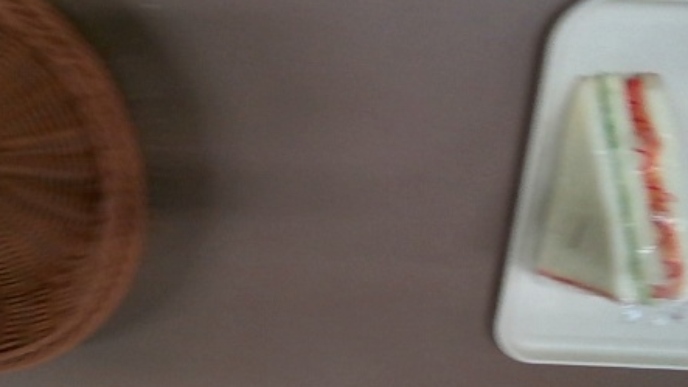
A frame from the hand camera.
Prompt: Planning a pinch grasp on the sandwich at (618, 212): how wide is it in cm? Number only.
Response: 8.5

